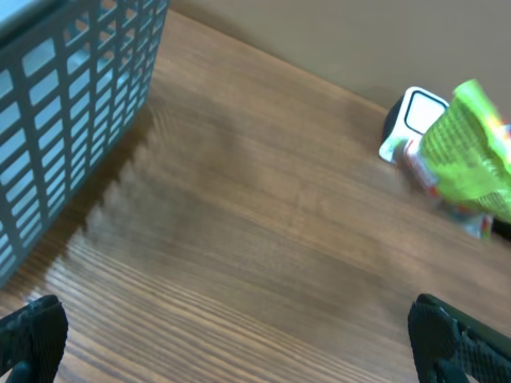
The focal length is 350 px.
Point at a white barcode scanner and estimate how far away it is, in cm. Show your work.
Pixel: (414, 113)
Opposite edges: (379, 153), (431, 94)
Span in the image = √((431 - 379)² + (153 - 94)²) = 79 px
Actual span ≈ 13.8 cm
Distance = focal length · actual span / span in the image = 350 · 13.8 / 79 = 61.1 cm
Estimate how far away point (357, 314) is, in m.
0.429
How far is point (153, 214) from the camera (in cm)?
42.4
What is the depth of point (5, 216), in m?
0.256
